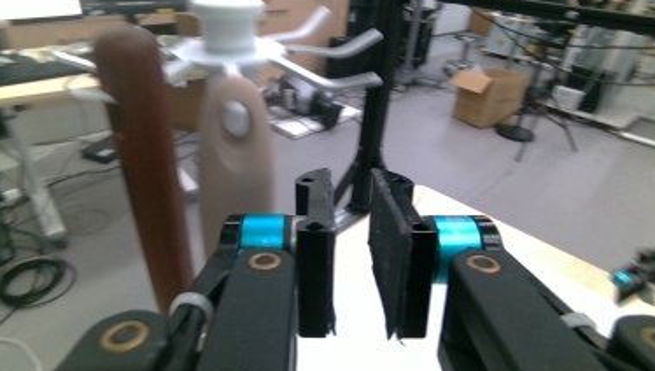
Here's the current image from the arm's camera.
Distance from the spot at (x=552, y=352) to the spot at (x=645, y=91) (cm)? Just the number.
520.8
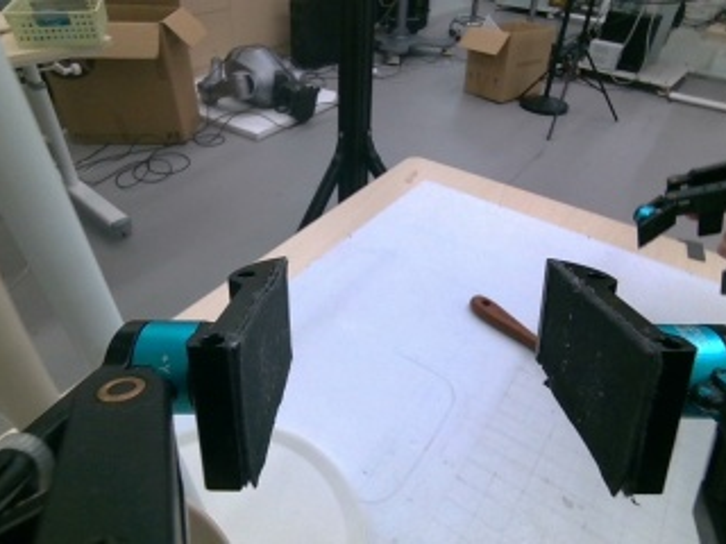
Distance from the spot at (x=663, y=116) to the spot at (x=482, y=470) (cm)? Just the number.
310.0
